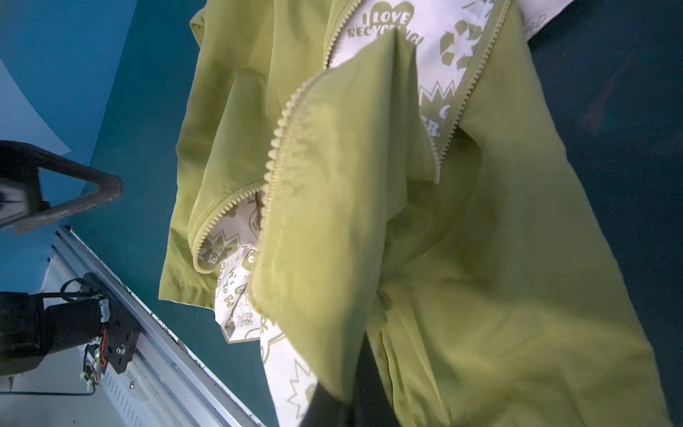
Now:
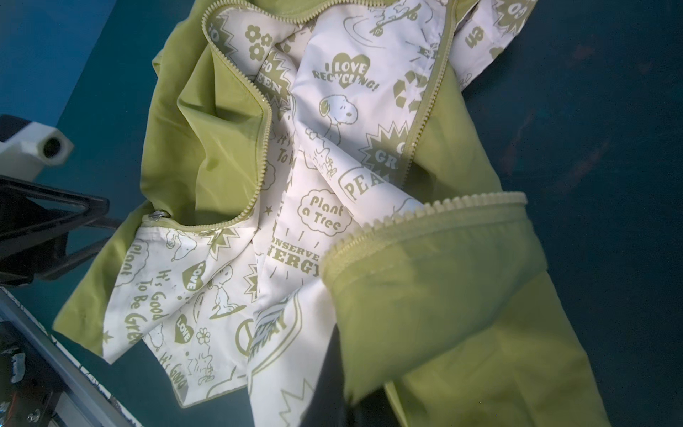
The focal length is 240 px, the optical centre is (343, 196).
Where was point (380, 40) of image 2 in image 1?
out of view
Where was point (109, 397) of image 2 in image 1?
[177, 340]
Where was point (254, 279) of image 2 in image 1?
hidden
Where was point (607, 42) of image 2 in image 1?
out of view
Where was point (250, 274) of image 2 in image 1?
hidden
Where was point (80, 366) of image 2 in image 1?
[151, 313]
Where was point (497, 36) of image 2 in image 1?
out of view
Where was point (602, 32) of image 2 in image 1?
out of view
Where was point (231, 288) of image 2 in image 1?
hidden
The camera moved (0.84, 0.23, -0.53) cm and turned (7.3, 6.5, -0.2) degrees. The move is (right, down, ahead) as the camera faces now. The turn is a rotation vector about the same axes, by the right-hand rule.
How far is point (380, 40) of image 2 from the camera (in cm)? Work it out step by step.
Match in image 1: out of view, so can't triangulate
Depth ≈ 20.7 cm
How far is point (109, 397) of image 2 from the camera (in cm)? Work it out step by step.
Match in image 1: (177, 340)
Lens distortion: small, but non-square pixels can throw off triangulation
Depth ≈ 27.9 cm
